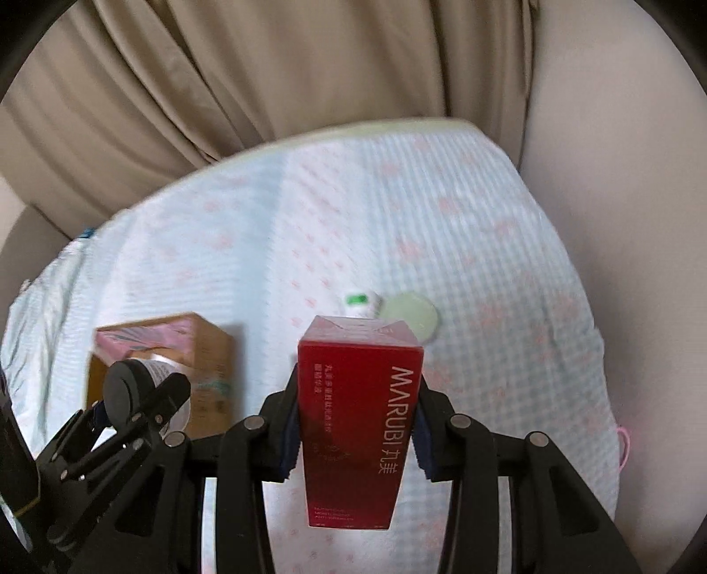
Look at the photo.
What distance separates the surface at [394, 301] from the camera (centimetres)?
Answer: 33.2
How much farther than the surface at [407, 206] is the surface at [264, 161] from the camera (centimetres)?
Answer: 15.4
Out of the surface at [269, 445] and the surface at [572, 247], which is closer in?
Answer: surface at [269, 445]
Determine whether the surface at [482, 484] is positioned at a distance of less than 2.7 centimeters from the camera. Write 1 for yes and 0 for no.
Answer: 0
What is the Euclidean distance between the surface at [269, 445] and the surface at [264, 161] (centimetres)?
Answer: 69.0
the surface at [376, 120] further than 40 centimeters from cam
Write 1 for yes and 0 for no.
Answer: 1
